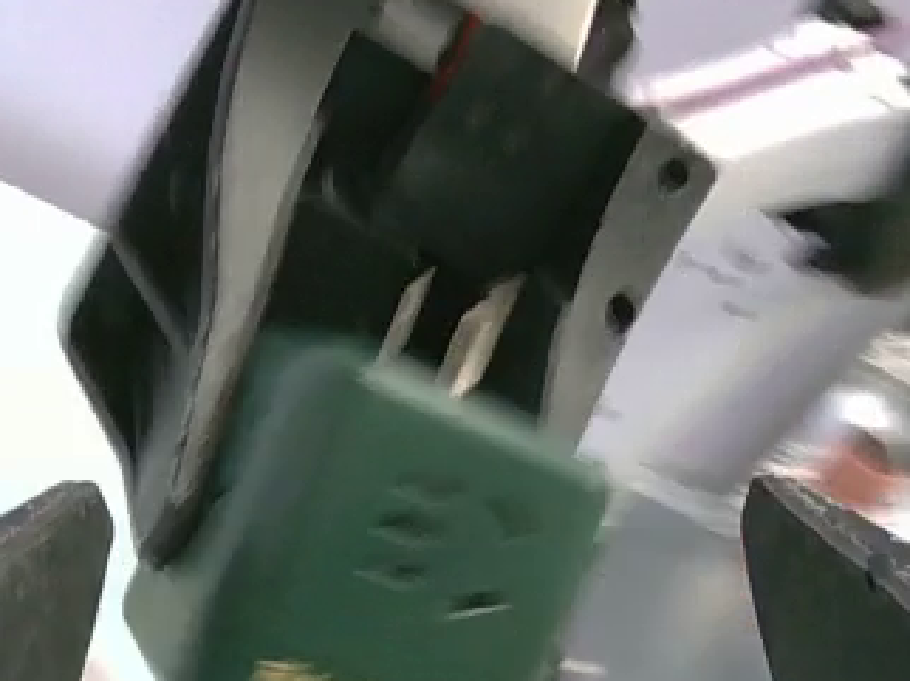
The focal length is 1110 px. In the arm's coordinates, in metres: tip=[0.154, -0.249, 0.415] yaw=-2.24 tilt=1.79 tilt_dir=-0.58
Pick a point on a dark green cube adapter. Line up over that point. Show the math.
Dark green cube adapter: pixel (357, 620)
Where the gripper would land: (381, 562)
Error right in the image ~ 0.000 m
Error up in the image ~ -0.004 m
Image right, in the arm's axes = (cos(yaw), sin(yaw)) = (cos(-2.24), sin(-2.24)) = (-0.620, -0.784)
Image up, in the arm's axes = (-sin(yaw), cos(yaw)) = (0.784, -0.620)
Move = error right * image right + error up * image up = 0.000 * (-0.620, -0.784) + (-0.004) * (0.784, -0.620) = (-0.003, 0.002) m
Goal = tip + move = (0.154, -0.249) + (-0.003, 0.002) = (0.151, -0.247) m
Length of the move = sqrt((-0.003)**2 + 0.002**2) = 0.004 m
Lined up to begin with (within 0.02 m)? 0.004 < 0.02, so yes
